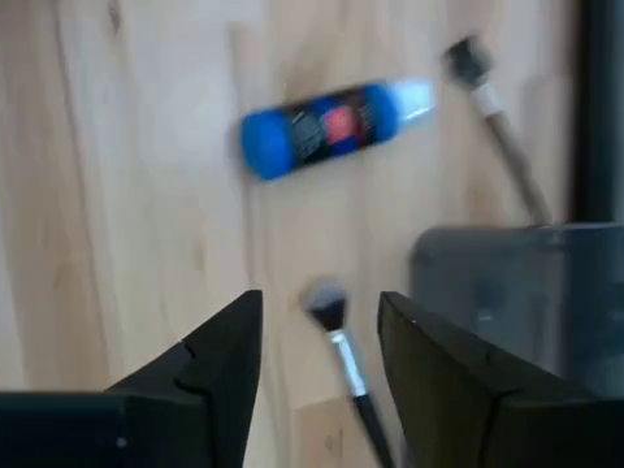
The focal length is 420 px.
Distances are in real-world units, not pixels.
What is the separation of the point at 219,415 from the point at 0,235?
170 mm

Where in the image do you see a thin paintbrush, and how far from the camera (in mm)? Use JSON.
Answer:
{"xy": [350, 377], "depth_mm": 262}

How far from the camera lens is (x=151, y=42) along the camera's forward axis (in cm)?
19.4

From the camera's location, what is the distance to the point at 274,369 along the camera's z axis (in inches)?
9.45

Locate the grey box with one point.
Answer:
(529,287)

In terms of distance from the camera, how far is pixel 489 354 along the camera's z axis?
0.072 m

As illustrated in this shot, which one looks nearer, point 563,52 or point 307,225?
point 307,225

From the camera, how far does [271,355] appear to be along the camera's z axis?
0.238 metres

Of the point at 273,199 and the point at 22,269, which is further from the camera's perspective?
the point at 273,199

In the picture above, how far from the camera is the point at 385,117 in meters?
0.217

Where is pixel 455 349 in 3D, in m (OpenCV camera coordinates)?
(0.024, 0.020, 0.074)

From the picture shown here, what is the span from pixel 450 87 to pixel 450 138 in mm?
31

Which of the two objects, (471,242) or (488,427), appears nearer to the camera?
(488,427)

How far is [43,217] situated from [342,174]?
0.154 meters

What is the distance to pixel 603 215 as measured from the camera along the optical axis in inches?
12.73

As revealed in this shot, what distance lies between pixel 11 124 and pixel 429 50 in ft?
0.748

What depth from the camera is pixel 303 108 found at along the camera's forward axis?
0.656ft

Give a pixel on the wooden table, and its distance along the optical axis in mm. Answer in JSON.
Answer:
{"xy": [35, 195], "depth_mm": 180}

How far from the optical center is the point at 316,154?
0.203 metres

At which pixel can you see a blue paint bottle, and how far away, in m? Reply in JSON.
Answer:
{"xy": [321, 128], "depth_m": 0.200}

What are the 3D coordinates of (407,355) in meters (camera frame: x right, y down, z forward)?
(0.019, 0.024, 0.086)
